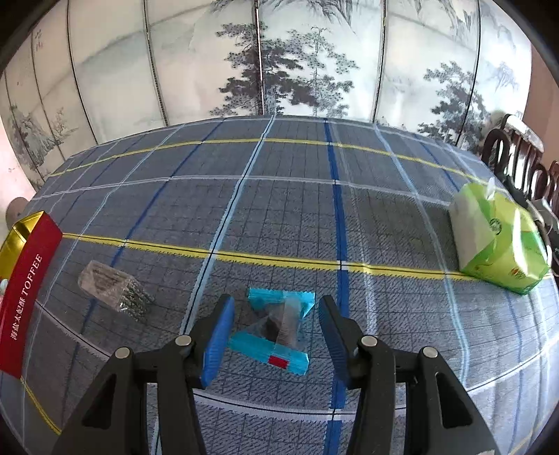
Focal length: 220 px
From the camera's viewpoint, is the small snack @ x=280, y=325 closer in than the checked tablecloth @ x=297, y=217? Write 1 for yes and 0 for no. 1
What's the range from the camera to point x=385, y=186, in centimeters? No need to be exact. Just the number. 23
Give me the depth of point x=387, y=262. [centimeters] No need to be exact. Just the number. 16
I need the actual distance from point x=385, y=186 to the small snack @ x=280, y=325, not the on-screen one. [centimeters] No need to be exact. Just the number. 20
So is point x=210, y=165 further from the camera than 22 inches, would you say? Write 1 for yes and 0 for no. 0
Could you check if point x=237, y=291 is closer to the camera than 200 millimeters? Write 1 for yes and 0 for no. 1
